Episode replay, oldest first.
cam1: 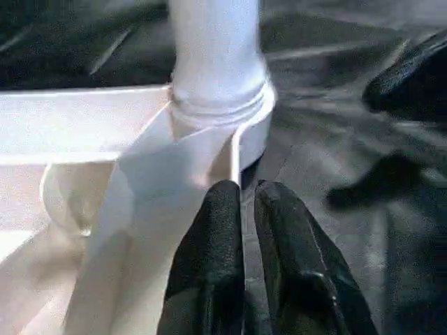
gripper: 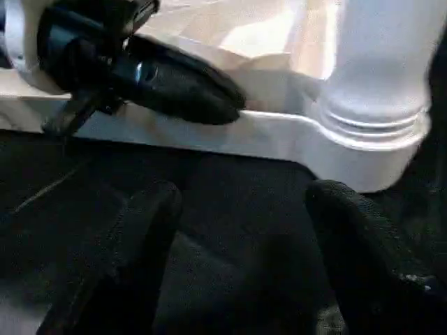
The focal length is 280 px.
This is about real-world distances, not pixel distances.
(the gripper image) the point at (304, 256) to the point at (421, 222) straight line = 73 mm
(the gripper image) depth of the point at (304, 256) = 147 mm
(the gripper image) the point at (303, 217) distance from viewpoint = 165 mm
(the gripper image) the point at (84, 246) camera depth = 167 mm
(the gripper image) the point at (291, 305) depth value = 131 mm
